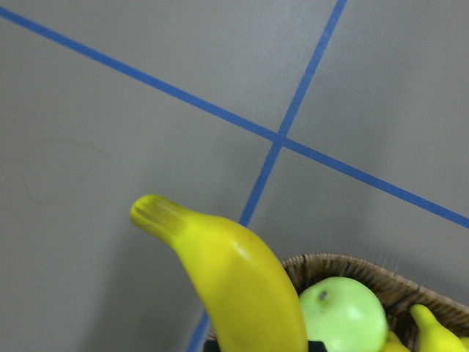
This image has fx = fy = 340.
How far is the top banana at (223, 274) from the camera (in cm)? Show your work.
Real span ~ 3.4 cm
Edge pixels: (197, 292), (266, 245)
Apparent span = sqrt((266 - 197)**2 + (292 - 245)**2) = 83 px
Distance from the camera = focal length * real span / apparent span = 340 * 3.4 / 83 = 13.9 cm
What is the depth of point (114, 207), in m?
0.337
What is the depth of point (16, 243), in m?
0.330
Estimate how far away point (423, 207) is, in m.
0.347
